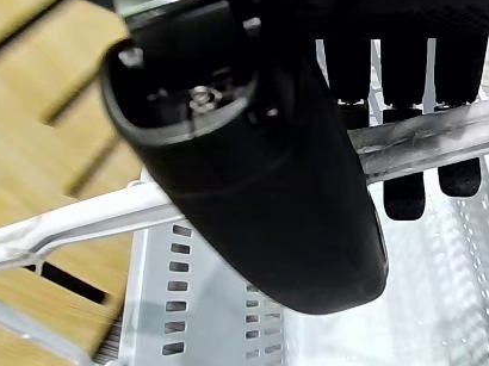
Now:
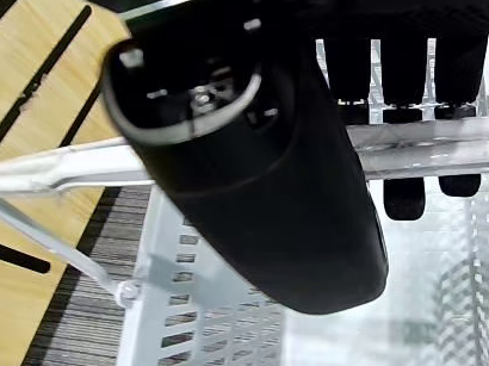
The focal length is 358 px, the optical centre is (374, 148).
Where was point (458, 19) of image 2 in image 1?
on the gripper
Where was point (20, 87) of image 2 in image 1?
hidden
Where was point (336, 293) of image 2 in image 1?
on the gripper
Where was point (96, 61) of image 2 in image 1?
hidden
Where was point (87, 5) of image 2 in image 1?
hidden
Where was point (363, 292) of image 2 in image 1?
on the gripper
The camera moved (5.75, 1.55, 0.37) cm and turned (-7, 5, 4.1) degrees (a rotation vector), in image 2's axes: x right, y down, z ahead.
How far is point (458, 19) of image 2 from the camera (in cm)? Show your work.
Same point in image 1: it moves with the camera, so can't triangulate
Estimated depth ≈ 6.9 cm
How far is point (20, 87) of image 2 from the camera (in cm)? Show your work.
Same point in image 1: hidden, so can't triangulate
Estimated depth ≈ 46.1 cm
